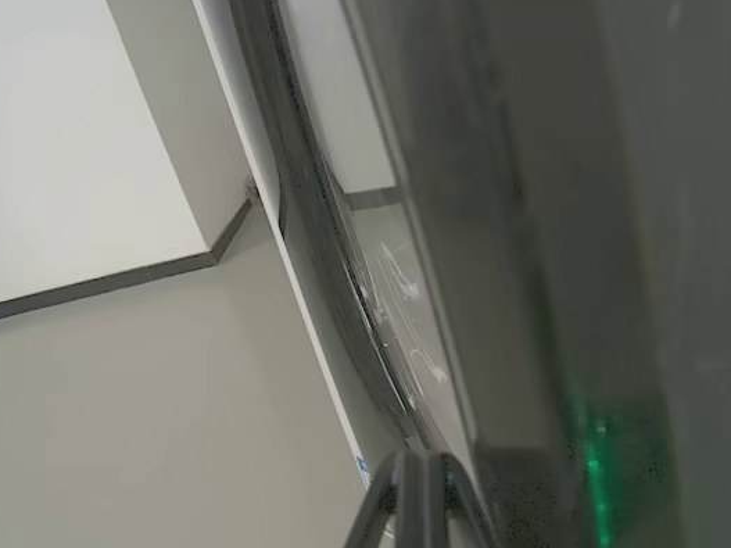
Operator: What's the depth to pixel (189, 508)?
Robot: about 84.3 centimetres
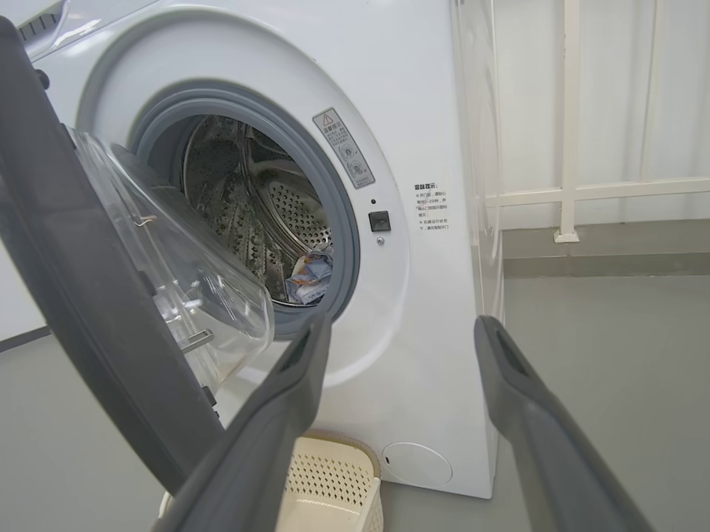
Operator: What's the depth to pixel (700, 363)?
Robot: about 62.0 centimetres
